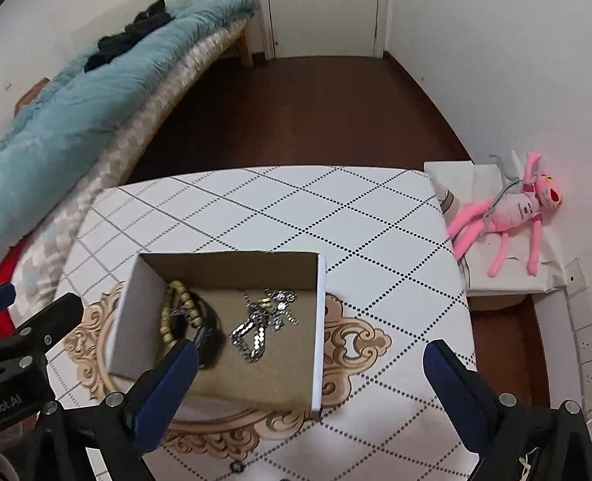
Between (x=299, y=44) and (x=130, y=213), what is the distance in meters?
2.018

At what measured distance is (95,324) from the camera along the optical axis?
0.261 metres

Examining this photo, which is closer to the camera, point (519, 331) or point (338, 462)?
point (338, 462)

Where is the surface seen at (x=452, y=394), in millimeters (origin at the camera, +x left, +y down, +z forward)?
(-54, 52, 70)

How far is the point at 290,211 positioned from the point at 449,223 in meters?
0.446

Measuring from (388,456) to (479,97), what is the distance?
3.687 ft

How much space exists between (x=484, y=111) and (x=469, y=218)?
53.3 centimetres

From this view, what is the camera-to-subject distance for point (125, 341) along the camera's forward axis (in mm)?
194

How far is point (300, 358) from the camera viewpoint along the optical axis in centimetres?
23.0

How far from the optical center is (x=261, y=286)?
263 mm

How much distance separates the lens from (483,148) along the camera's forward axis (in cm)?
79.2

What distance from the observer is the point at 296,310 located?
256mm

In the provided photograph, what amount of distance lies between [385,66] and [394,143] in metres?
1.082

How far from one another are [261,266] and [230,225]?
0.366ft

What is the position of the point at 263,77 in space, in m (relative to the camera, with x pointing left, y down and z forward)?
(0.228, -1.101, 1.572)

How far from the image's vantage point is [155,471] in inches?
6.58

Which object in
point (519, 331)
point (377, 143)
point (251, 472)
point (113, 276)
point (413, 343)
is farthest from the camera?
point (377, 143)

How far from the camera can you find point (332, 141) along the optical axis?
1.109m

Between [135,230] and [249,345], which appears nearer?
[249,345]

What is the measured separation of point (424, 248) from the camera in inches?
11.19

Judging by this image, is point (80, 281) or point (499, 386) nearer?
point (80, 281)

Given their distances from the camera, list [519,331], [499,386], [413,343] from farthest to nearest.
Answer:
[519,331] → [499,386] → [413,343]

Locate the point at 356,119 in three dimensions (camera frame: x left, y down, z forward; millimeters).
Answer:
(-284, -599, 1204)
